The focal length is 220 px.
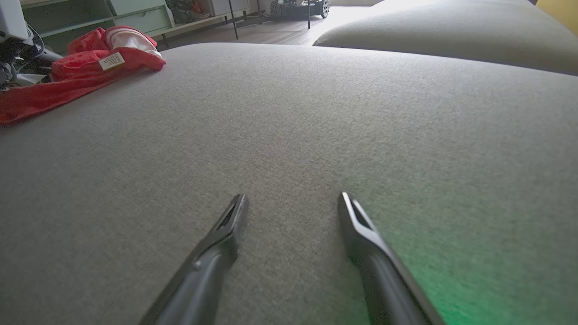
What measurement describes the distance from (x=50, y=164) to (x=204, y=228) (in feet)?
0.526

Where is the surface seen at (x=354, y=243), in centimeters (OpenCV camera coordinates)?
(2.4, 2.3, 8.2)

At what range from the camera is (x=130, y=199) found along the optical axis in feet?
0.415

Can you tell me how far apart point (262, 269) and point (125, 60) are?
317 mm

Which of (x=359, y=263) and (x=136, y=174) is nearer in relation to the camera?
(x=359, y=263)

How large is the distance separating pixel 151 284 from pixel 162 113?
0.489 ft

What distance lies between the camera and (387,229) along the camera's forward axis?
0.306ft

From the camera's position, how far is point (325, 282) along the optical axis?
8.2 cm

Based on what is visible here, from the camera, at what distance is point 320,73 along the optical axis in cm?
20.6

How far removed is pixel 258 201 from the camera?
0.110 meters

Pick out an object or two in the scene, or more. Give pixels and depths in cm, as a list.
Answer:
- garment [76,72]: 25.8 cm

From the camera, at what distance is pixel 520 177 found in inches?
4.04

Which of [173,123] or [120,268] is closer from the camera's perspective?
[120,268]

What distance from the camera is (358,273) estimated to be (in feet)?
0.270

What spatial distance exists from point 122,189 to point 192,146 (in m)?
0.049

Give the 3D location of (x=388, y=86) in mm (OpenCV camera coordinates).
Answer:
(78, -75, 175)

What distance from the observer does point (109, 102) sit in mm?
228

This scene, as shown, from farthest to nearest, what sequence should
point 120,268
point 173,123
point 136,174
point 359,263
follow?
point 173,123, point 136,174, point 120,268, point 359,263
